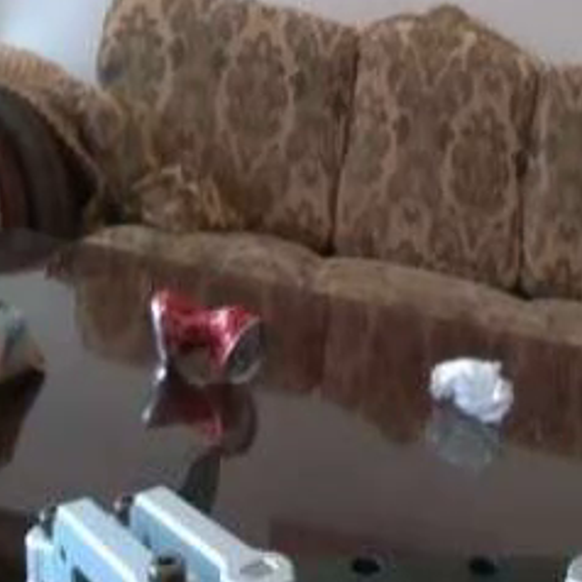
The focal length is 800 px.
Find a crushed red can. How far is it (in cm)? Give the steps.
Location: (213, 346)
Endpoints: (154, 331), (263, 356)
Apparent span = sqrt((263 - 154)**2 + (356 - 331)**2) = 112 px
Physical span ~ 10.6 cm
Depth = focal length * physical span / apparent span = 800 * 10.6 / 112 = 75.7 cm
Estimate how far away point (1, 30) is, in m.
2.606
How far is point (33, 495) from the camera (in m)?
0.493
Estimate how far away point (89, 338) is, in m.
0.808
